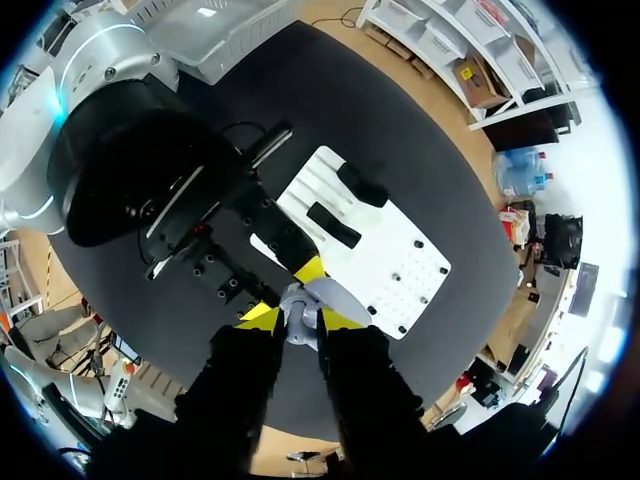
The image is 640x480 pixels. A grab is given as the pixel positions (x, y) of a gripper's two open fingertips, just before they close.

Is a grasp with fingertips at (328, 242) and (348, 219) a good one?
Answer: Yes

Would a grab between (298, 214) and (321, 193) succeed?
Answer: No

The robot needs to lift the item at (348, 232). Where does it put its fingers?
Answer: [[319, 237], [339, 210]]

